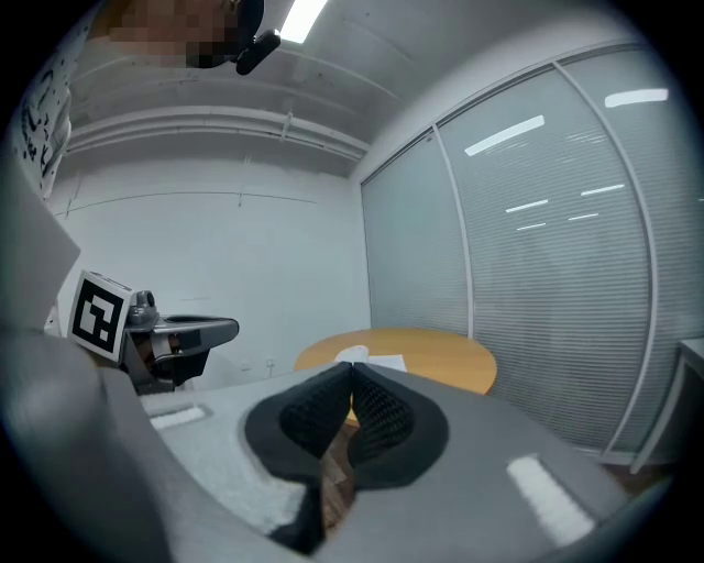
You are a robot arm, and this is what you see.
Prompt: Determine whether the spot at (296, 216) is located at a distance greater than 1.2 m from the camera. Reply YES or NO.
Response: YES

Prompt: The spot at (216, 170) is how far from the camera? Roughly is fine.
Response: around 1.3 m

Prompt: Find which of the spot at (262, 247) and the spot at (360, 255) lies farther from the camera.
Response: the spot at (360, 255)

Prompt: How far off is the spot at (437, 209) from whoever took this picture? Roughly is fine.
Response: around 1.2 m

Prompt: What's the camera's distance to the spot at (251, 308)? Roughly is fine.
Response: around 1.5 m

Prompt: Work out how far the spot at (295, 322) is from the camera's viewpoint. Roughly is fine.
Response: around 1.7 m

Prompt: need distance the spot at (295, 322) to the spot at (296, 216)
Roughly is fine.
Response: around 1.2 m

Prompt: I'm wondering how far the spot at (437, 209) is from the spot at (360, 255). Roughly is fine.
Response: around 1.0 m

